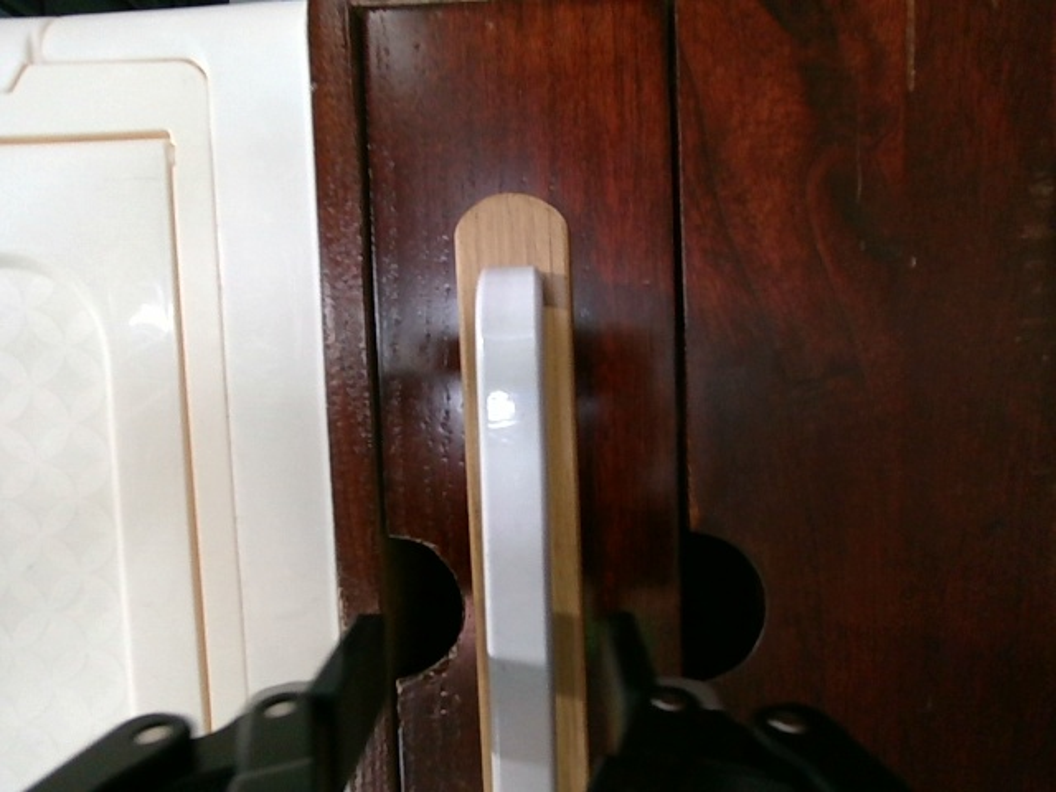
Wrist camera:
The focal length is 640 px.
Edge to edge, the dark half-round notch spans 2 cm.
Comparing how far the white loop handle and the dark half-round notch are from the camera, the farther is the dark half-round notch.
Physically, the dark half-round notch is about 4 cm in length.
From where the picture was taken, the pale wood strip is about 16 cm away.
